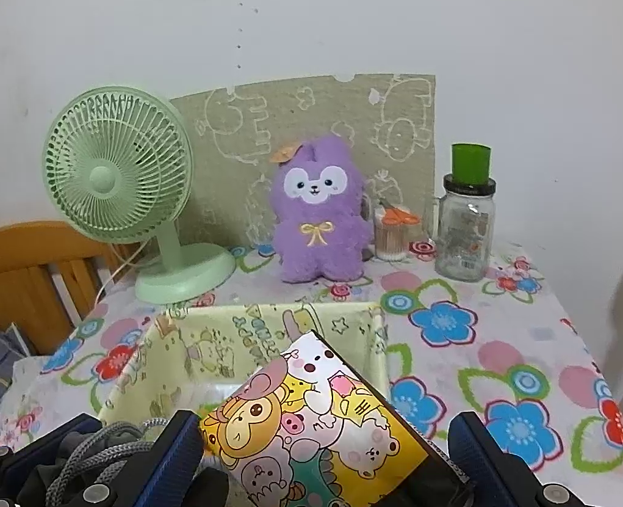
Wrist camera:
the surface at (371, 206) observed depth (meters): 0.618
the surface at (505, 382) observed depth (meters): 0.326
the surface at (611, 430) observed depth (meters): 0.244
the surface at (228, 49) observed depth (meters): 0.544
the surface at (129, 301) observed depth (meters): 0.556
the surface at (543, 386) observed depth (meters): 0.313
